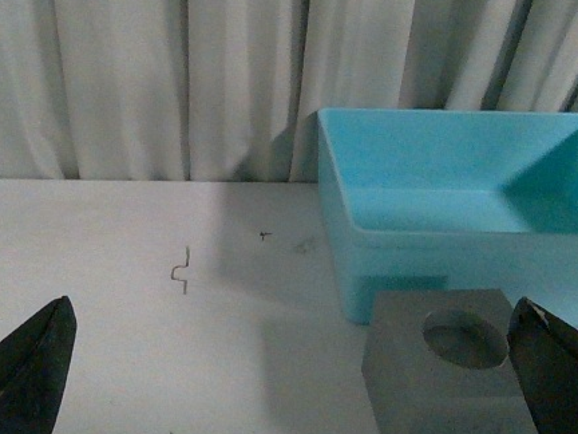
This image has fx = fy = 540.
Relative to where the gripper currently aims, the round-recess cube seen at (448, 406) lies 11.2 centimetres right and 18.2 centimetres down.
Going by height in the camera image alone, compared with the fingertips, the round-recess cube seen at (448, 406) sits lower.
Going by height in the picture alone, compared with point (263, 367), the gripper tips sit higher.
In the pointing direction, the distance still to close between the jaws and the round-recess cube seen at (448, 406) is 11.9 centimetres.
